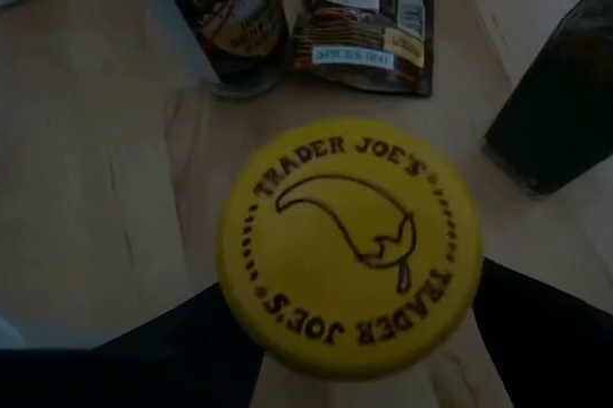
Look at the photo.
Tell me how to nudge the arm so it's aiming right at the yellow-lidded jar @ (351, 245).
0.9cm left and 2.7cm up.
